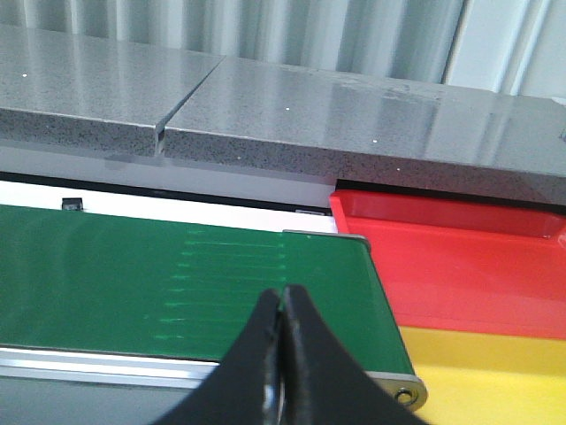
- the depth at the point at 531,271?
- 19.8 in.
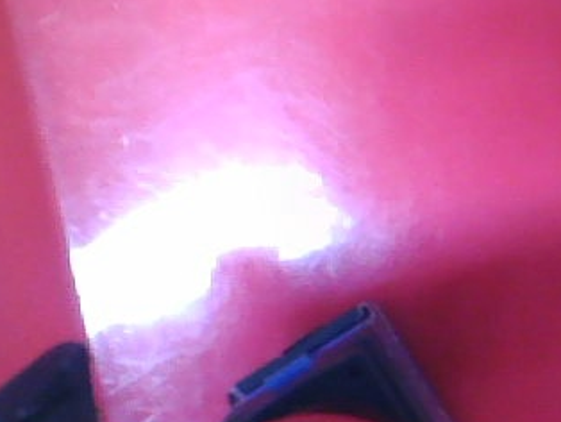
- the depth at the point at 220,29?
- 6.9 in.
